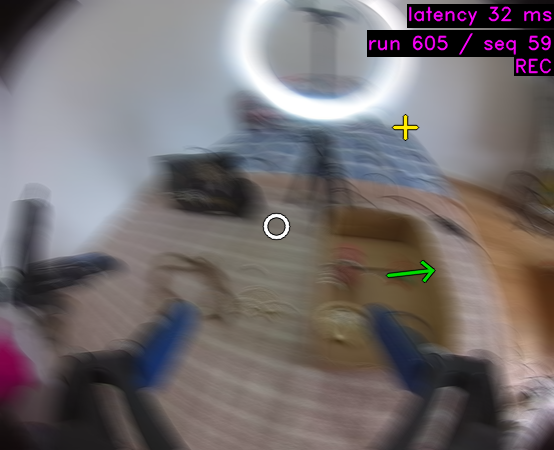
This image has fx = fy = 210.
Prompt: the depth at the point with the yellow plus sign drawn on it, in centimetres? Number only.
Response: 121.3

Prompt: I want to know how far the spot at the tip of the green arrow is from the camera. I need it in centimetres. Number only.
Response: 25.3

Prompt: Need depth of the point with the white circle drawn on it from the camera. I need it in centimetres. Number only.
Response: 43.1

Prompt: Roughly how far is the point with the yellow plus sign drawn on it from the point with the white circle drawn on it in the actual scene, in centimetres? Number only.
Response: 147.2

